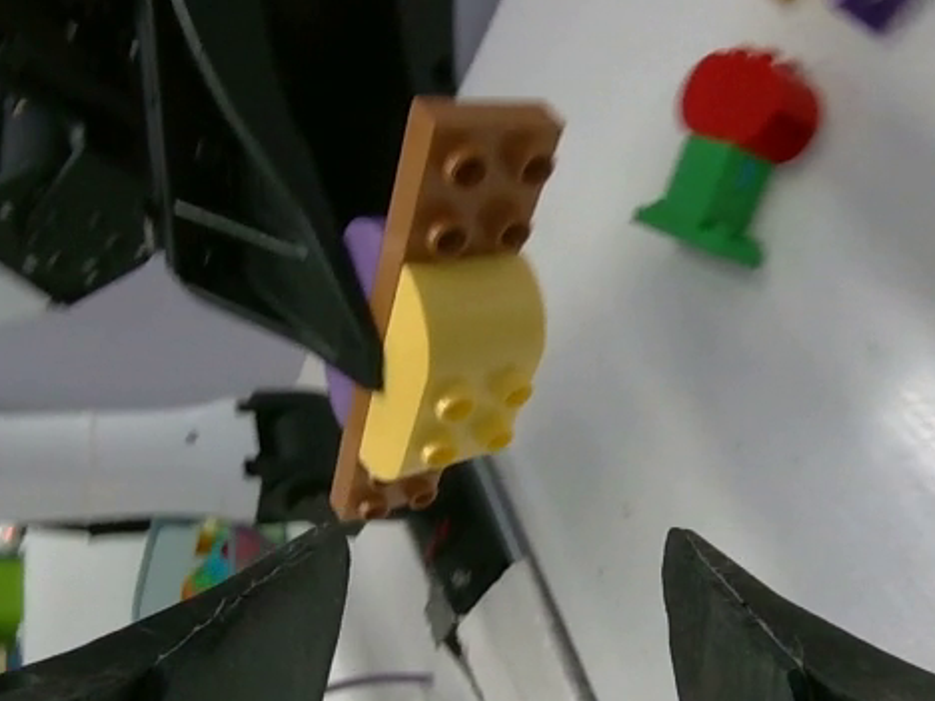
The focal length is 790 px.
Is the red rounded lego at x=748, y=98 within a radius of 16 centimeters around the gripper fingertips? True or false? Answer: False
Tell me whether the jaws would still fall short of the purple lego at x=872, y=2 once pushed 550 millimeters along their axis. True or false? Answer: False
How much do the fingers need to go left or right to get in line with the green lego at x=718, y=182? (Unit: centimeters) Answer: Right: 8.9 centimeters
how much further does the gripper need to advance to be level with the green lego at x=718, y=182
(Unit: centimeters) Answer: 23.9 centimeters
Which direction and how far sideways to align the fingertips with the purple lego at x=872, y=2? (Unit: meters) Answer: Right: 0.141 meters
